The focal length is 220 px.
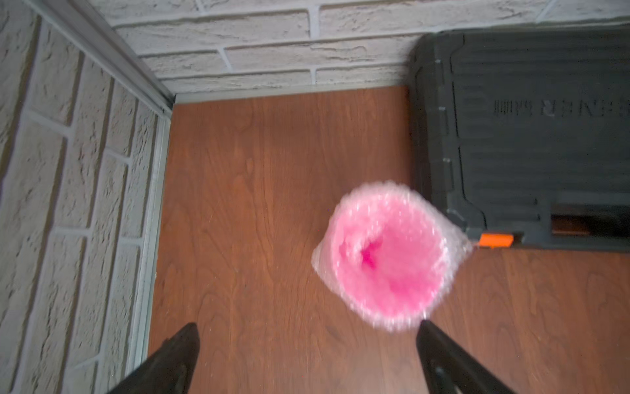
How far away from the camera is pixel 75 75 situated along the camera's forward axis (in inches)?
10.75

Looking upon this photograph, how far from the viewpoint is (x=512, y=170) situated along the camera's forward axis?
26.1 centimetres

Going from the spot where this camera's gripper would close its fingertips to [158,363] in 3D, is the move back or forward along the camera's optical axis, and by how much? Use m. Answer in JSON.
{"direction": "back", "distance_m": 0.025}

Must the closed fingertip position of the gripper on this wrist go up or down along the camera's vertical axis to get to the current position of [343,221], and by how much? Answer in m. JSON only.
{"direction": "up", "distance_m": 0.036}

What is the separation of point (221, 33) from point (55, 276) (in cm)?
36.1

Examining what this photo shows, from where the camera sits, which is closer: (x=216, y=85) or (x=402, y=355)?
(x=402, y=355)

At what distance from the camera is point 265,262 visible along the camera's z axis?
33.9 cm

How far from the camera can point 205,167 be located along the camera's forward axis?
0.383 metres

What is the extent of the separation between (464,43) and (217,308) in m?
0.504

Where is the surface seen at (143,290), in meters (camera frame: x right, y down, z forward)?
(-0.276, 0.138, 0.365)

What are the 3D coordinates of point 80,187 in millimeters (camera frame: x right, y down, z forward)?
(-292, -17, 280)

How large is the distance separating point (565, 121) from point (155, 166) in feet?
1.993

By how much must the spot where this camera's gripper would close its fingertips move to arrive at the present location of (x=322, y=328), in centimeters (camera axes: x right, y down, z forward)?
(1.6, 11.7, 21.8)

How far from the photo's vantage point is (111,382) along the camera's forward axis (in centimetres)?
32.4

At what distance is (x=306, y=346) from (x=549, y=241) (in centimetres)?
31.5

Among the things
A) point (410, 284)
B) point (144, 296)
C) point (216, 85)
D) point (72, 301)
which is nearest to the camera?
point (410, 284)

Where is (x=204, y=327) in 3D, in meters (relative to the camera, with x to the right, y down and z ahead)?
(-0.158, 0.174, 0.327)

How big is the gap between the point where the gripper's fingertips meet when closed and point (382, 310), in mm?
76

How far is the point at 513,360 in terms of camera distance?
28.5cm

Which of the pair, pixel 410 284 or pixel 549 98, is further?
pixel 549 98

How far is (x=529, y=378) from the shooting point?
28.0 cm

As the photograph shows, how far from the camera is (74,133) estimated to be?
274 millimetres

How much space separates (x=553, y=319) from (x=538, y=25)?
1.245 ft

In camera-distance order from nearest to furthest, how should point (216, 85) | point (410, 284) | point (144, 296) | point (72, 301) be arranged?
1. point (410, 284)
2. point (72, 301)
3. point (144, 296)
4. point (216, 85)

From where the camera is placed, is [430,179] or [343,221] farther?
[430,179]

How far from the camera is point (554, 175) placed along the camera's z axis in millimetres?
257

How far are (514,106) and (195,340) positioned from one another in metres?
0.397
